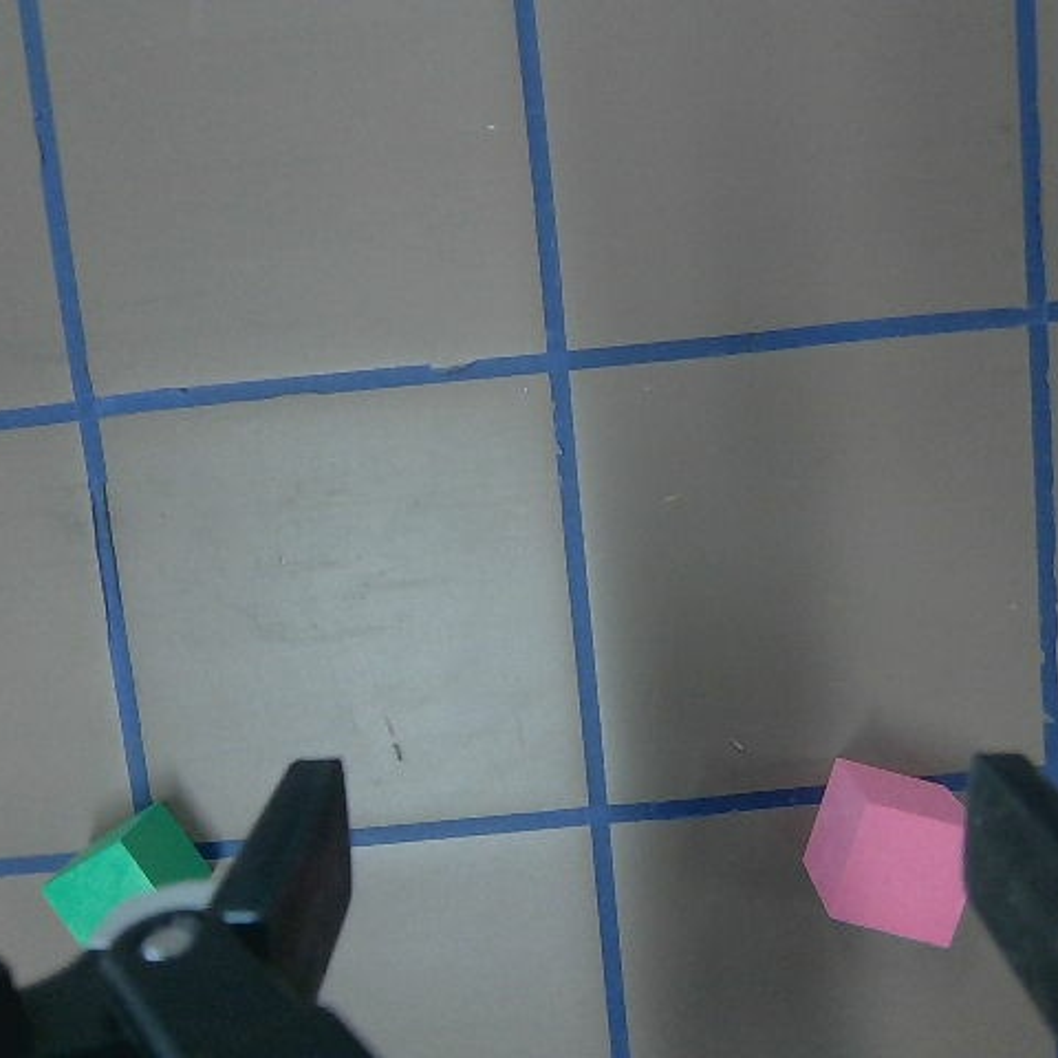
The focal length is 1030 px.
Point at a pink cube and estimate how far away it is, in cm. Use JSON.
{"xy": [884, 849], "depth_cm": 46.9}
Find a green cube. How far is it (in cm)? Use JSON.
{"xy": [146, 854], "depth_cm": 50.3}
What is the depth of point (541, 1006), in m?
0.548
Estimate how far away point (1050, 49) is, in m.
0.493
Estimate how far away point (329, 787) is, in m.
0.135
